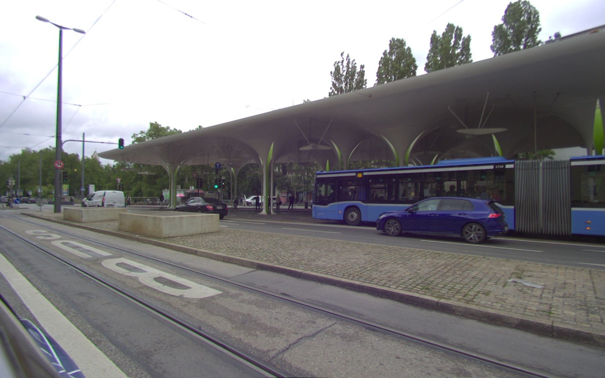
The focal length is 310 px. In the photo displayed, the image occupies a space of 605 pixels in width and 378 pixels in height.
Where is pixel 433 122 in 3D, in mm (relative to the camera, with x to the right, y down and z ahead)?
(8400, -3939, 19439)

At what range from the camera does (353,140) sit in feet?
80.7

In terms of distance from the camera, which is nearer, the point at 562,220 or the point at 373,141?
the point at 562,220

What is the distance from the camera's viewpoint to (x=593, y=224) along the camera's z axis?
10.2 metres

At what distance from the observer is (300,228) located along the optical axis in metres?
13.9

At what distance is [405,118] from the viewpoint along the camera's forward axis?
1877 centimetres

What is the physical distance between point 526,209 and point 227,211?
14.8m

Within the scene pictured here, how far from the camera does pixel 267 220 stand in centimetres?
1940

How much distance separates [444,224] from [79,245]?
11.1 metres

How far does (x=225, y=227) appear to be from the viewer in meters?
12.4

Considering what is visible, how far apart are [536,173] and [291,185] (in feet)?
210

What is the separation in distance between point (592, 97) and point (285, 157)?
3190 centimetres

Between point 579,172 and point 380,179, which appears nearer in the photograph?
point 579,172

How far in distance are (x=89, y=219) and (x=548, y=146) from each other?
1530 inches

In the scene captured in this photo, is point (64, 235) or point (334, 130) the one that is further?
point (334, 130)

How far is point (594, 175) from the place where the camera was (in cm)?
1198

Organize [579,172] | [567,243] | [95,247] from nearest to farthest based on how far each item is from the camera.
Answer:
[95,247] < [567,243] < [579,172]

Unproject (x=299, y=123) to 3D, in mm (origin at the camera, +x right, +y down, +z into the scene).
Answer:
(128, -4472, 22614)

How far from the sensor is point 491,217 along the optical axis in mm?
9409

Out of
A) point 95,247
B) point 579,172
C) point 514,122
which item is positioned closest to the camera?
point 95,247

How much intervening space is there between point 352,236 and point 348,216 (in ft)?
16.4

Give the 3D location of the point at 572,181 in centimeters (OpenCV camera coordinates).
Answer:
(933, -21, 1068)

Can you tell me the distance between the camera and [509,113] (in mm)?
19559
